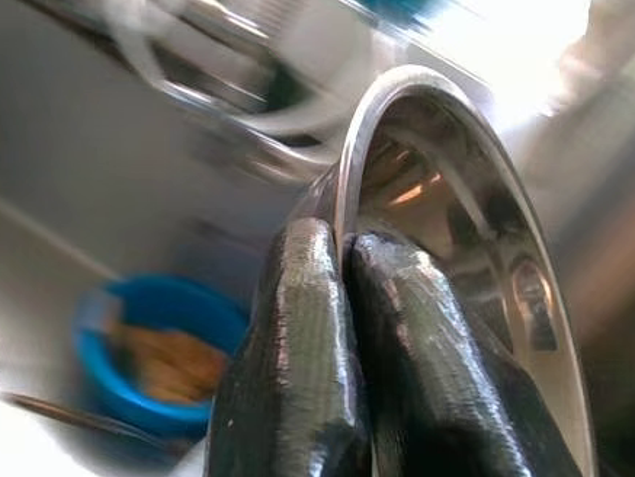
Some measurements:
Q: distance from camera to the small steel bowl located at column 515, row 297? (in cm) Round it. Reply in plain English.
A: By my estimate, the small steel bowl located at column 515, row 297 is 20 centimeters from the camera.
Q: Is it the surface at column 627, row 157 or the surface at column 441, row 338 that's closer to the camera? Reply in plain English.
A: Comparing the surface at column 627, row 157 with the surface at column 441, row 338, the nearer to the camera is the surface at column 441, row 338.
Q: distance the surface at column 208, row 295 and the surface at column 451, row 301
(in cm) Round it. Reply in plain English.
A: The vector from the surface at column 208, row 295 to the surface at column 451, row 301 has a length of 54 centimeters.
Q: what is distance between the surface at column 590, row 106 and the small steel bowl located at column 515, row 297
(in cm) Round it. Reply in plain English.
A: In the real scene, the surface at column 590, row 106 and the small steel bowl located at column 515, row 297 are separated by 20 centimeters, point to point.
